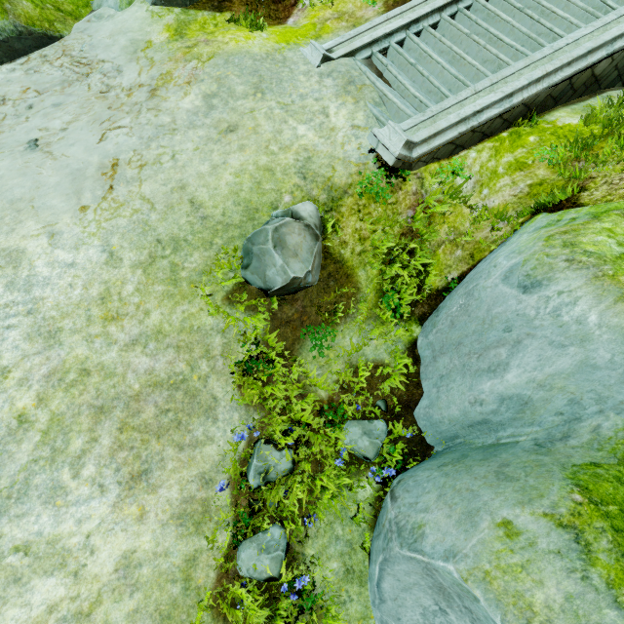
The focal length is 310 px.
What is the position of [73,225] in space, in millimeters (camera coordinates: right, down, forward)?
(-3337, -1208, 4367)

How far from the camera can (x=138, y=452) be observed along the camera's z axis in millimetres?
4000

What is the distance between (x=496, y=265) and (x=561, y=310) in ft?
3.28

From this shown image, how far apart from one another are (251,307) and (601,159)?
5848 mm

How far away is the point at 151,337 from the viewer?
423 centimetres

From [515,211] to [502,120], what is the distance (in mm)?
1623

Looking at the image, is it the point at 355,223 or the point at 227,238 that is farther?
the point at 355,223

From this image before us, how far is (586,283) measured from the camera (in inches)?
132

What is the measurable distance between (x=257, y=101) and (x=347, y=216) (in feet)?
8.23

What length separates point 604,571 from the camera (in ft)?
7.66

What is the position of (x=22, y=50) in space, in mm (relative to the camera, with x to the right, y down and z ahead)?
(-5201, -4710, 5613)

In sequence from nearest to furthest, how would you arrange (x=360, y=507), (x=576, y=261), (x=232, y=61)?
1. (x=576, y=261)
2. (x=360, y=507)
3. (x=232, y=61)

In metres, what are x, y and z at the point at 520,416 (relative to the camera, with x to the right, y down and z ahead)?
(2.40, 1.21, 3.60)

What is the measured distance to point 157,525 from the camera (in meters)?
3.84

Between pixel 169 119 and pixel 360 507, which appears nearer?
pixel 360 507

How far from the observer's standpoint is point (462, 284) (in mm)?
4867

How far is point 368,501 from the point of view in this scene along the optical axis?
4.21 meters

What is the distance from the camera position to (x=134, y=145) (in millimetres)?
4809

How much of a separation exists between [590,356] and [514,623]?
2.46 m

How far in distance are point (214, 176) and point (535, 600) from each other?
19.4 ft

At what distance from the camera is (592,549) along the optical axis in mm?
2389

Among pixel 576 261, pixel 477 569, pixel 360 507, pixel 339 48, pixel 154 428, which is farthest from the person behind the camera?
pixel 339 48

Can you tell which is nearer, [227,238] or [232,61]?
[227,238]
